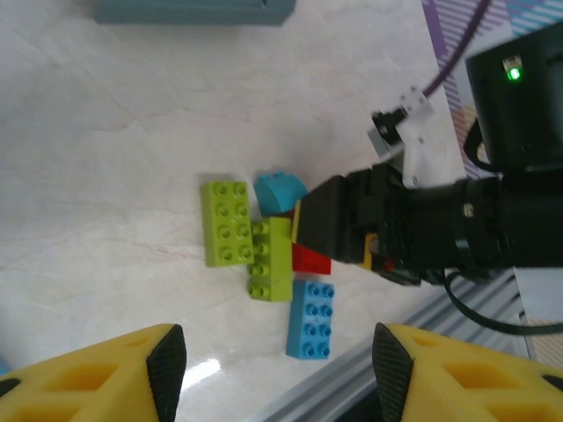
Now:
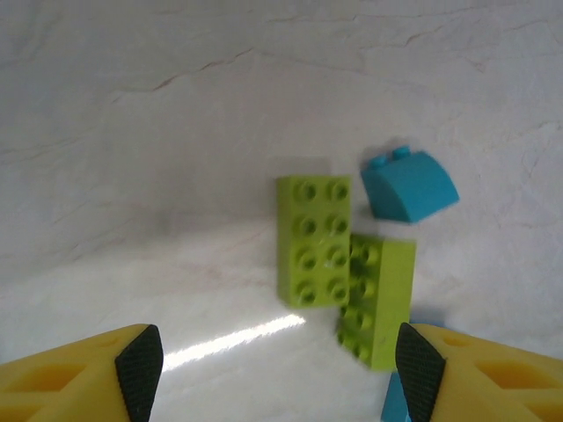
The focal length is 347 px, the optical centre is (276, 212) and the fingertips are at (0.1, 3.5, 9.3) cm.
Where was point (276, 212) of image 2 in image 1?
[200, 208]
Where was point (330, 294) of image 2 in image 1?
[241, 254]
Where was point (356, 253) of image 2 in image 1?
[255, 231]
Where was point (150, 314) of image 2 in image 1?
[119, 279]
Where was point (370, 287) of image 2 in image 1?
[266, 248]
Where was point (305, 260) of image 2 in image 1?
[223, 233]
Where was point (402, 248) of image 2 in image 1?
[283, 222]
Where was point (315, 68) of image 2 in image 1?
[219, 119]
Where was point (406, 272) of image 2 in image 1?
[287, 238]
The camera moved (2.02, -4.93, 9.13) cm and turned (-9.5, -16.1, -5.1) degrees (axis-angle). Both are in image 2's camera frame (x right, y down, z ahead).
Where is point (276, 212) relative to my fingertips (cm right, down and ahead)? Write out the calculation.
Same point in image 1: (200, 208)
Lens distortion: small
Without the rotation = (200, 208) rotated by (9.5, 16.1, 5.1) degrees = (302, 148)
Shift in y = 148 - 212 = -64 px
Pixels from centre = 148 - 212 = -64 px
Depth = (focal length * move down - pixels from centre * move ahead) / shift = (347 * (-4.93) - (-64) * 9.13) / (-64) = (-1710.71 - (-584.32)) / (-64) = -1126.39 / (-64) = 17.6 cm
Right of the camera = (x - centre x) * depth / focal length = (276 - 276) * 17.6 / 347 = 0.0 cm
Down from the camera = (y - centre y) * depth / focal length = (212 - 212) * 17.6 / 347 = 0.0 cm
From the fingertips = (right, down, depth) - fingertips = (0.0, 0.0, 17.6) - (0.1, 3.5, 9.3) = (-0.1, -3.5, 8.3) cm
If I closed now, would that point be between the fingertips? no
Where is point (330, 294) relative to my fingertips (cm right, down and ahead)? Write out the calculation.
Same point in image 1: (241, 254)
Lens distortion: small
Without the rotation = (241, 254) rotated by (9.5, 16.1, 5.1) degrees = (338, 197)
Shift in y = 197 - 294 = -97 px
Pixels from centre = 197 - 212 = -15 px
Depth = (focal length * move down - pixels from centre * move ahead) / shift = (347 * (-4.93) - (-15) * 9.13) / (-97) = (-1710.71 - (-136.95)) / (-97) = -1573.76 / (-97) = 16.2 cm
Right of the camera = (x - centre x) * depth / focal length = (330 - 276) * 16.2 / 347 = 2.5 cm
Down from the camera = (y - centre y) * depth / focal length = (294 - 212) * 16.2 / 347 = 3.8 cm
From the fingertips = (right, down, depth) - fingertips = (2.5, 3.8, 16.2) - (0.1, 3.5, 9.3) = (2.4, 0.3, 6.9) cm
If I closed now, would that point be between the fingertips? no
